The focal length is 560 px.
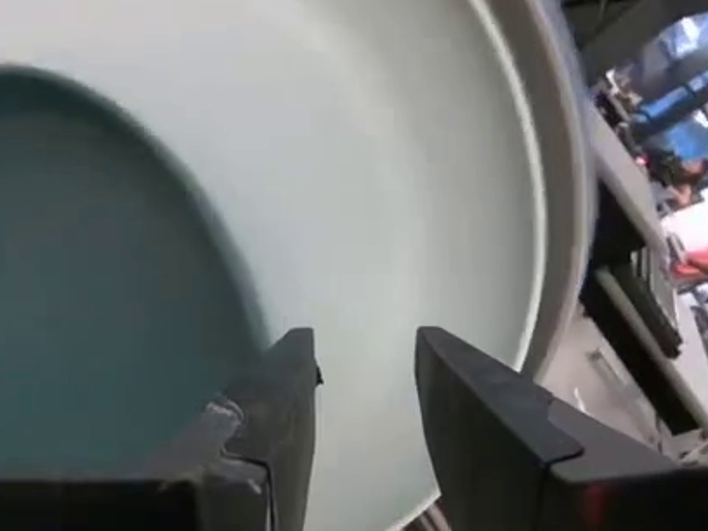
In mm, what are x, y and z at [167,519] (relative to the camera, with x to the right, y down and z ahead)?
(-12, 16, 35)

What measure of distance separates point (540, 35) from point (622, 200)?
0.792 meters

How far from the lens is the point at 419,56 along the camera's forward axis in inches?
5.95

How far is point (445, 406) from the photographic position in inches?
3.52

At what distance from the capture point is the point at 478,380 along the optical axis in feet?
0.268

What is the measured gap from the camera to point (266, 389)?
0.252 feet

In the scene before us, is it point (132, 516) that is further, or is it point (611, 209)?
point (611, 209)

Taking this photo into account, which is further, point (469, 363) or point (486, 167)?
point (486, 167)

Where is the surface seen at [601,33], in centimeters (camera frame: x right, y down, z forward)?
(13.7, -12.9, 31.9)

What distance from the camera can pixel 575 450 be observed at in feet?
0.207

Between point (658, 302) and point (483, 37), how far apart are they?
0.848 m

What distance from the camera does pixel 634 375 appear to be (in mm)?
897

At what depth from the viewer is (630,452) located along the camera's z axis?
64 mm

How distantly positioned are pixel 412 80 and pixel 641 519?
0.428 feet

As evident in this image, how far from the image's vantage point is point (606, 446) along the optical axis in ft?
0.211

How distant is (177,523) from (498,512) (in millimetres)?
49

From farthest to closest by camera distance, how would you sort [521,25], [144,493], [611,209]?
[611,209] > [521,25] > [144,493]

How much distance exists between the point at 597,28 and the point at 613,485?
12.93 inches

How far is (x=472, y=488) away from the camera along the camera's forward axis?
80 millimetres

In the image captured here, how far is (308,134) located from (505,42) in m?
0.059

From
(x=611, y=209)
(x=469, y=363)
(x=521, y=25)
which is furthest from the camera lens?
(x=611, y=209)

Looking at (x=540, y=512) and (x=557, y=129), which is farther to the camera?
(x=557, y=129)

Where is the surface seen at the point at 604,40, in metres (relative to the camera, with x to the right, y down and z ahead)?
(0.140, -0.126, 0.322)
